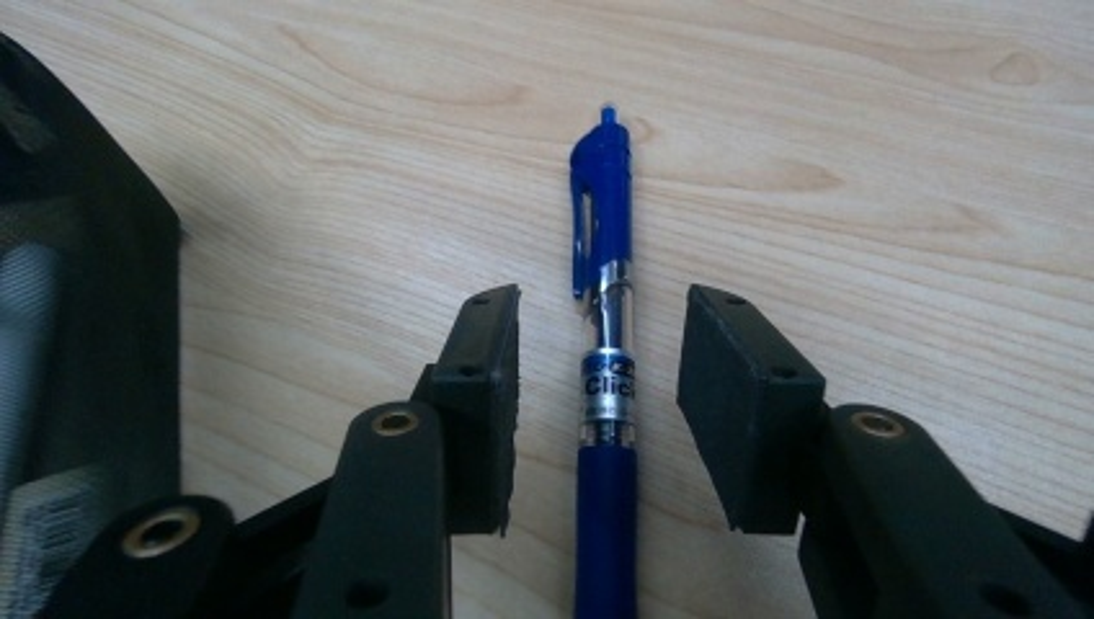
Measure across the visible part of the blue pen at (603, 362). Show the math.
Physical size ≈ 1.1 cm
Endpoints: (581, 362), (632, 362)
Size in pixels = 632 − 581 = 51 px
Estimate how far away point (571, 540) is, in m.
0.111
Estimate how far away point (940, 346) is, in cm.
12.3
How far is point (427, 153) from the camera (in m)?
0.163
